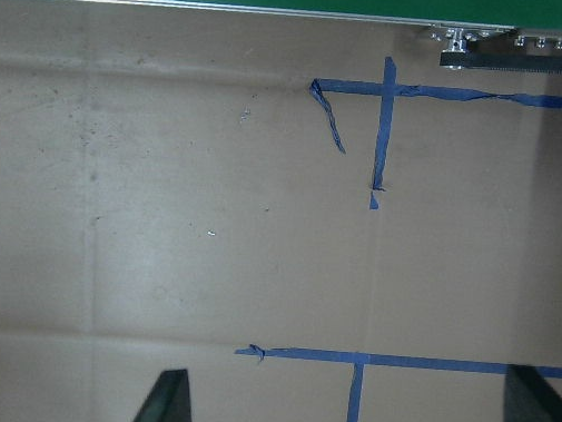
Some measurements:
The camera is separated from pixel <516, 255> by 45 centimetres.
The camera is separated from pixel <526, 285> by 45 centimetres.
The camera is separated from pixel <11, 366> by 49 centimetres.
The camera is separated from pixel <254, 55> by 43 centimetres.
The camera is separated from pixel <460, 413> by 48 centimetres.
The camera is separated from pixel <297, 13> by 35 centimetres.
